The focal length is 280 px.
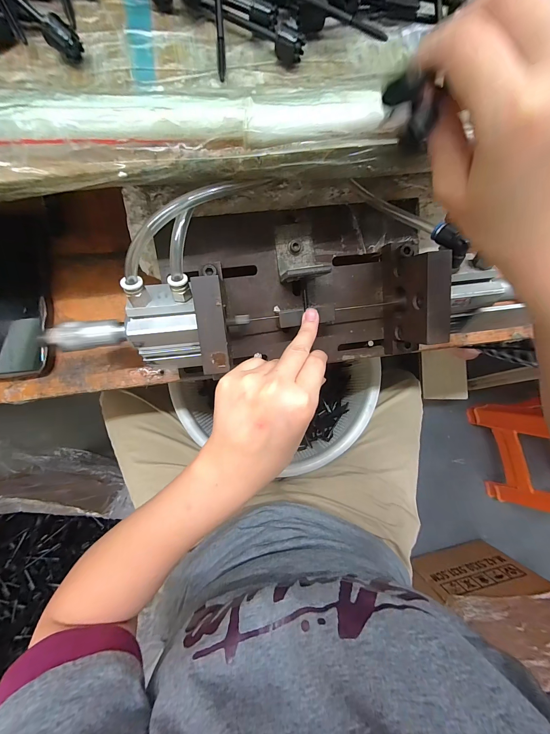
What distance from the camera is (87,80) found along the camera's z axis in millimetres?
177

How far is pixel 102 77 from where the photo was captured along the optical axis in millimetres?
178

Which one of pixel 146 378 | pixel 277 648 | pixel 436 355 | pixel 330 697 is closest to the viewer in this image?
pixel 330 697

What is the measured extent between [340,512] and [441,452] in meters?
0.858

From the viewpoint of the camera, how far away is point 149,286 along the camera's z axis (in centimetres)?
21.2

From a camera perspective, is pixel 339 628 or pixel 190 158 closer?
pixel 190 158

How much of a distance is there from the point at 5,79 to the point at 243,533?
447 millimetres

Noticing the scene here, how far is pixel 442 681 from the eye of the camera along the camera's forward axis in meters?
0.166

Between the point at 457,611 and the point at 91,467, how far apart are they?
38.88 inches

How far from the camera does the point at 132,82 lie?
178mm

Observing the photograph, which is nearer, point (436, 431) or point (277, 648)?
point (277, 648)

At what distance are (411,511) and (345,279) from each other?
37.2cm

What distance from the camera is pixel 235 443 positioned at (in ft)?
0.629

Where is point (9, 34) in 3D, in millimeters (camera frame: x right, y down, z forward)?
(-159, -198, 169)

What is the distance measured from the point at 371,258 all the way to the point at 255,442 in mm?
211

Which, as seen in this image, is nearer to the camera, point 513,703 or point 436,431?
point 513,703

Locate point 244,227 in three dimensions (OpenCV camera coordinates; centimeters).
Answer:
(-2.7, -12.6, 25.7)

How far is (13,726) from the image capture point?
0.521ft

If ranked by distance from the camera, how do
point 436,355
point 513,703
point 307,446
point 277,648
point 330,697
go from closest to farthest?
1. point 513,703
2. point 330,697
3. point 277,648
4. point 307,446
5. point 436,355

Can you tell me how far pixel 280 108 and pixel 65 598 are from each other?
1.248ft

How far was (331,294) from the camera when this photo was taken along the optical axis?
0.911 ft

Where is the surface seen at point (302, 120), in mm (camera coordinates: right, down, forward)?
(16, -148, 171)

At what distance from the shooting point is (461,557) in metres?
0.952
